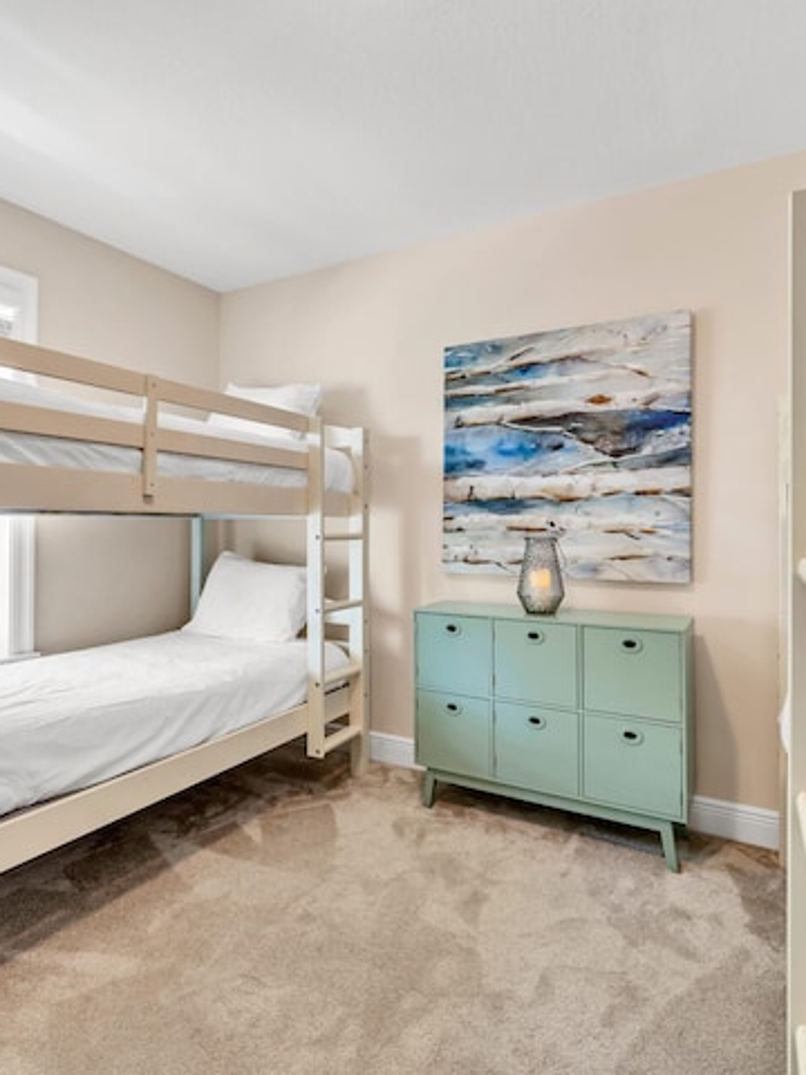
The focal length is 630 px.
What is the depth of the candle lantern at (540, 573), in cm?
231.1
